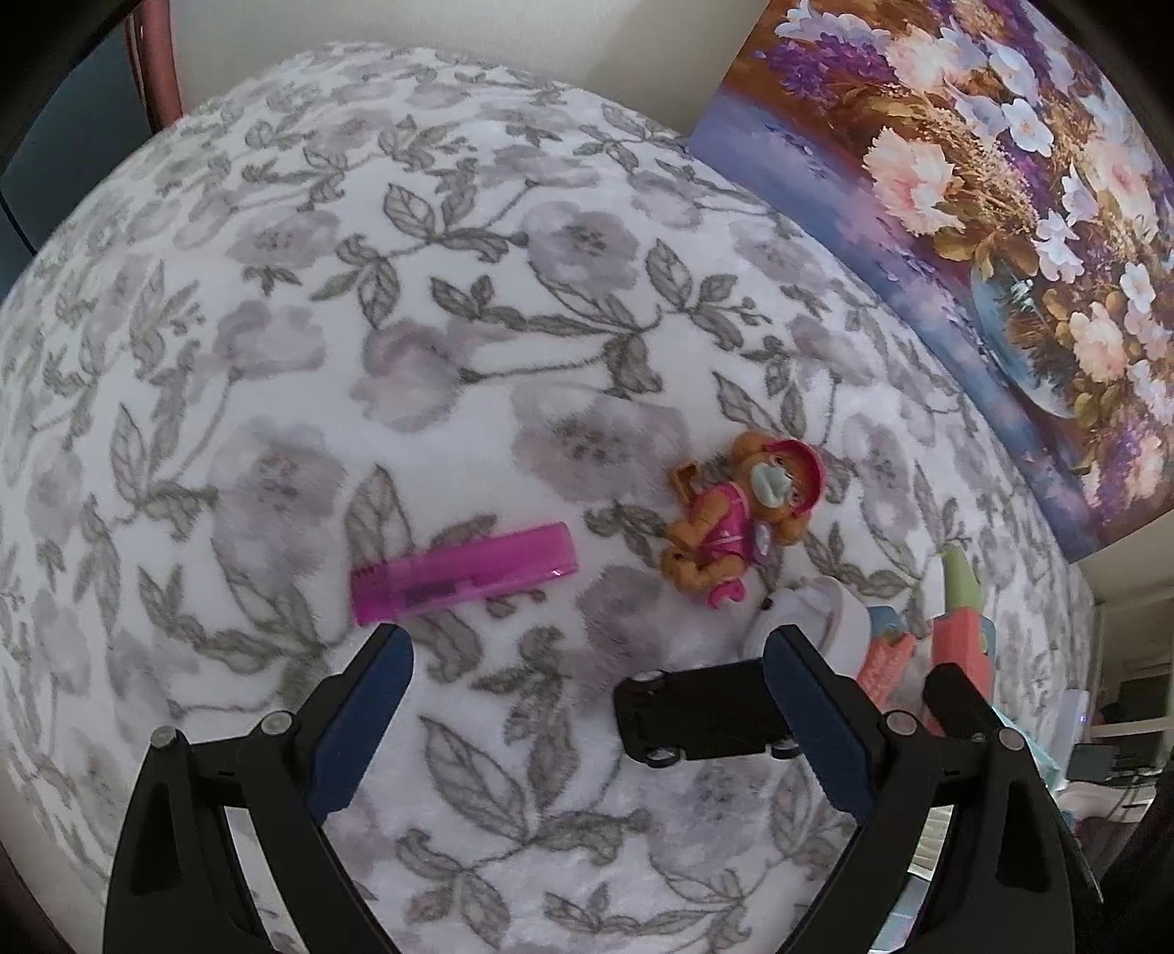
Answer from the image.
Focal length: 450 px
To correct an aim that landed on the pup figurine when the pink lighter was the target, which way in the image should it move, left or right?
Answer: Left
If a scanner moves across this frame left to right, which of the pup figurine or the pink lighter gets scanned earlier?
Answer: The pink lighter
